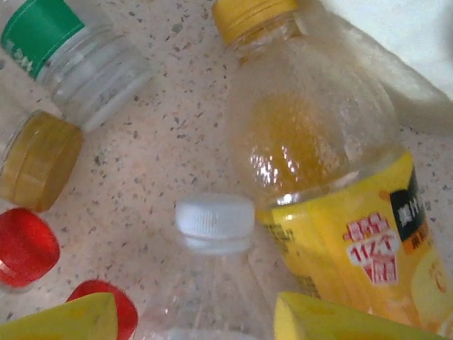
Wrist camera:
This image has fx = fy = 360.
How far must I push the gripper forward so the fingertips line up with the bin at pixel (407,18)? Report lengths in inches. About 2.2 in along the axis.
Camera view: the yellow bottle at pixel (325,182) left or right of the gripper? I'm going with right.
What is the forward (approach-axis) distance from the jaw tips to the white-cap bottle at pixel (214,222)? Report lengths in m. Around 0.043 m to go.
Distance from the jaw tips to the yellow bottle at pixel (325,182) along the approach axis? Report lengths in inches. 1.6 in ahead.
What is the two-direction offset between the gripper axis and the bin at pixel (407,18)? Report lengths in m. Shift 0.069 m to the right and 0.068 m up.
